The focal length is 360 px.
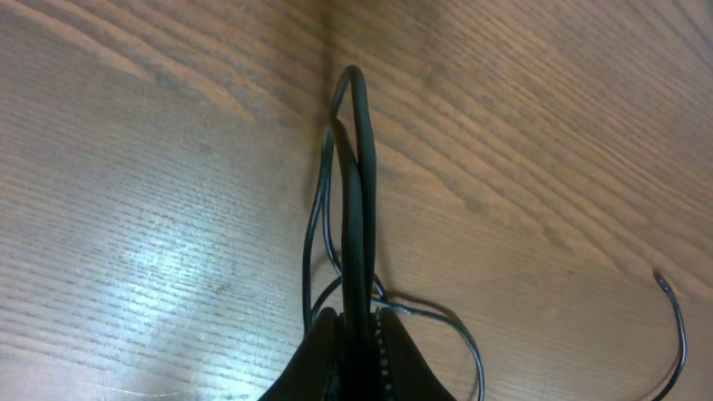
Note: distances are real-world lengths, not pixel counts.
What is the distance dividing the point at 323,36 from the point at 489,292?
23.3 cm

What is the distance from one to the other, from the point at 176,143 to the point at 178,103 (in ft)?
0.077

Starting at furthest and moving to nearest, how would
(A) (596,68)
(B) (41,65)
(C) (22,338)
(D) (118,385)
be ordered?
1. (A) (596,68)
2. (D) (118,385)
3. (C) (22,338)
4. (B) (41,65)

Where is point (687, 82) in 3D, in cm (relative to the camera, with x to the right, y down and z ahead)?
(28.5, -10.3, 31.1)

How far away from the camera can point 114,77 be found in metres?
0.199

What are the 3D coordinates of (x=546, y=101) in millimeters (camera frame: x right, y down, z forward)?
(144, -76, 277)

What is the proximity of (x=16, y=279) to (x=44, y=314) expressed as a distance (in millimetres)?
26

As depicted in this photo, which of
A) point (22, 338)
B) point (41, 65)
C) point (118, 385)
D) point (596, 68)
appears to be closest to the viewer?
point (41, 65)

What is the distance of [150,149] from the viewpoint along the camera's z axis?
211 millimetres

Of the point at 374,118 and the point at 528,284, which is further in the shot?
the point at 528,284

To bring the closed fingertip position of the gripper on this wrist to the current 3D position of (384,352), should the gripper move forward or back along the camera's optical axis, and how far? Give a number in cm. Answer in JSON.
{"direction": "back", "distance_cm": 2.3}

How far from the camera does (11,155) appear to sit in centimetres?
19.4

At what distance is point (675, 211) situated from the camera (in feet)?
1.113

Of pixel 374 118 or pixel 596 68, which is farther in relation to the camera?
pixel 596 68

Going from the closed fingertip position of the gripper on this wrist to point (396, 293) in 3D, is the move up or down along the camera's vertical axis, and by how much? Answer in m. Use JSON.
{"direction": "down", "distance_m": 0.037}

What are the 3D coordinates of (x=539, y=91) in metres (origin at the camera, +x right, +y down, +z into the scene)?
(0.137, -0.083, 0.273)

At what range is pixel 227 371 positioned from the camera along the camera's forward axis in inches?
9.92

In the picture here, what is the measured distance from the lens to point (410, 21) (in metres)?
0.236

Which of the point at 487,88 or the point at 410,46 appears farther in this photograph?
the point at 487,88

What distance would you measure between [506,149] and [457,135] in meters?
0.044

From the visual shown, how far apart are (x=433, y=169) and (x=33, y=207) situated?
0.246 metres

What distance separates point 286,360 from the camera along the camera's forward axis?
262 millimetres

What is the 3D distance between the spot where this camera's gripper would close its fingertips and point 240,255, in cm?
16.2

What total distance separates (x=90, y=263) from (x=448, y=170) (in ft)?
0.786

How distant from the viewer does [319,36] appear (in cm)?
22.3

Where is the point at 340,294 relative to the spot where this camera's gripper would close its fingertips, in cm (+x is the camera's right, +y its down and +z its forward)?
(-1.3, 3.3, 16.2)

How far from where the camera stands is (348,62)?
231 mm
